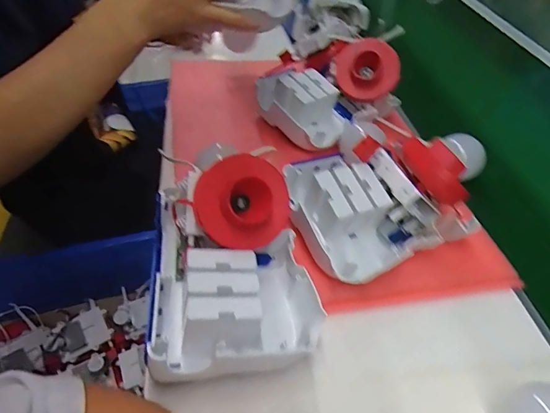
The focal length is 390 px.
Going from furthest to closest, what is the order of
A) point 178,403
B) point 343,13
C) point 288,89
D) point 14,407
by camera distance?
1. point 343,13
2. point 288,89
3. point 178,403
4. point 14,407

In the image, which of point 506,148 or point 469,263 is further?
point 506,148

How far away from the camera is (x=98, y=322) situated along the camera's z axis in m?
0.650

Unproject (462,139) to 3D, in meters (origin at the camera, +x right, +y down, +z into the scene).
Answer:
(0.248, -0.088, 0.510)

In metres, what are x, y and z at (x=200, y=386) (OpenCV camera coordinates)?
(-0.062, 0.150, 0.322)

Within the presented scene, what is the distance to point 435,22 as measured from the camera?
1.317 metres

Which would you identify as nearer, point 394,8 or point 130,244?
point 130,244

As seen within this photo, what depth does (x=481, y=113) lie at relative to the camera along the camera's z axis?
139.6 cm

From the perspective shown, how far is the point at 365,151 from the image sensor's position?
16.65 inches

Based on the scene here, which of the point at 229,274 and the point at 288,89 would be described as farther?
the point at 288,89

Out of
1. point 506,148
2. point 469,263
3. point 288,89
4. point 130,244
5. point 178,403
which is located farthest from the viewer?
point 506,148

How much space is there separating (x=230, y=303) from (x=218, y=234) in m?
0.070

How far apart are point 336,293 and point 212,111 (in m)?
0.409

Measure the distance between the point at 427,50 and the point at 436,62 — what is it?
0.057 meters

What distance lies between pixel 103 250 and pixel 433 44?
127.8 cm

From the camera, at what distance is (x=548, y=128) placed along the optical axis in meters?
1.315

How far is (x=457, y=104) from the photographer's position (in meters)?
1.435

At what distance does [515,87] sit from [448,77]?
0.221 meters

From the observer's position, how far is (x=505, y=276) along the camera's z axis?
16.58 inches

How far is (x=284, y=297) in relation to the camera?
364mm

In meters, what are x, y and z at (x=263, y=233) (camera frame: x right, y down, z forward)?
(-0.011, 0.025, 0.354)

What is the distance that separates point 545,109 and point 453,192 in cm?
120.3

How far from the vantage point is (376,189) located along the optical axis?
404 millimetres
